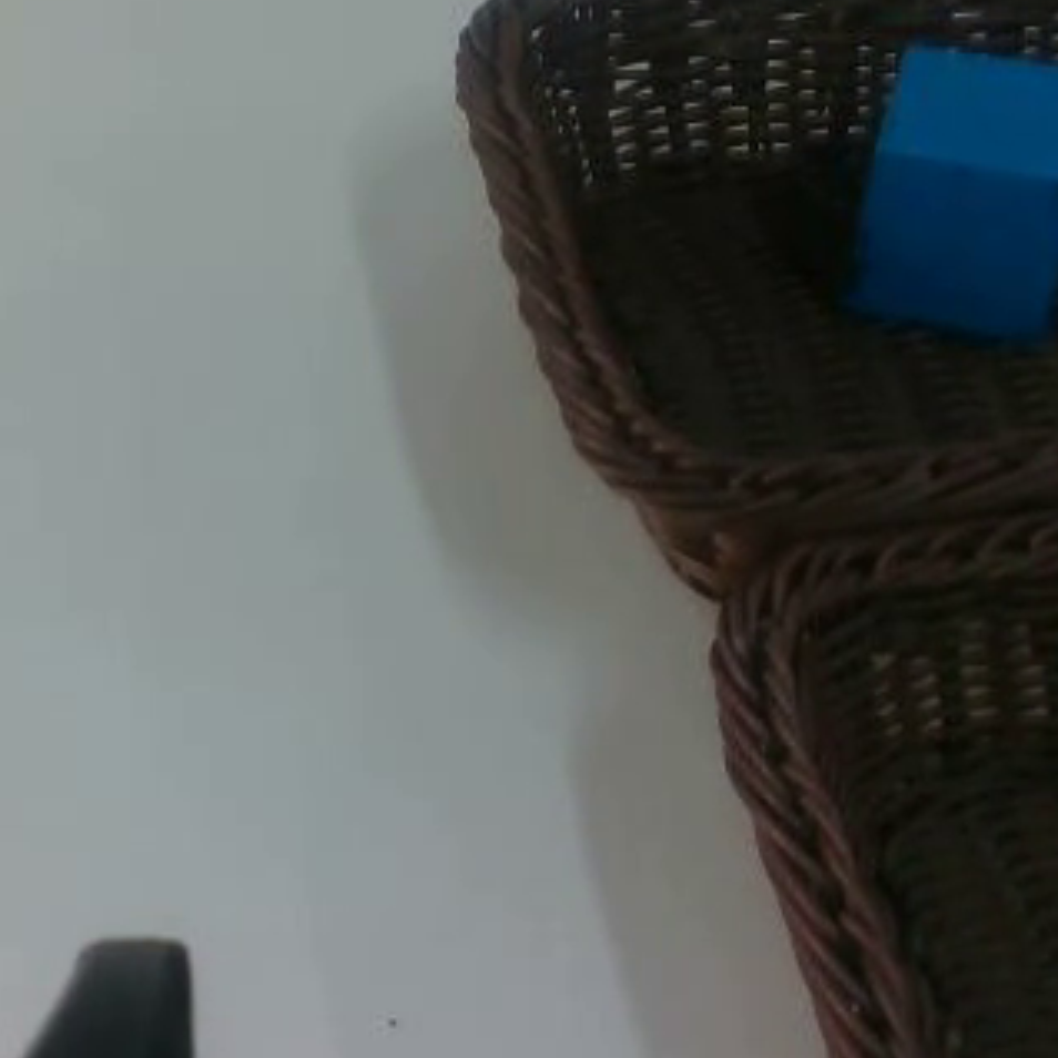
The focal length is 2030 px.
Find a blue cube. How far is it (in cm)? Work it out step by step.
Location: (973, 191)
Edge pixels: (954, 329), (1002, 57)
Size in the image = sqrt((1002 - 954)^2 + (329 - 57)^2) = 276 px
Real size ≈ 6.8 cm
Distance = focal length * real size / size in the image = 2030 * 6.8 / 276 = 50.0 cm
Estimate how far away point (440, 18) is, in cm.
64.9
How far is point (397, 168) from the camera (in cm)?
60.2
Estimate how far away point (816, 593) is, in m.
0.42
